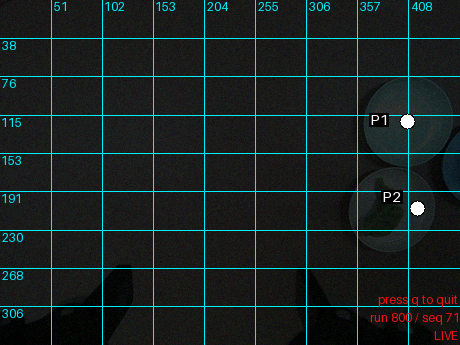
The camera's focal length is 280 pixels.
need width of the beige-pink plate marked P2 7.8 inches
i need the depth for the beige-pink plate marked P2 25.5 inches
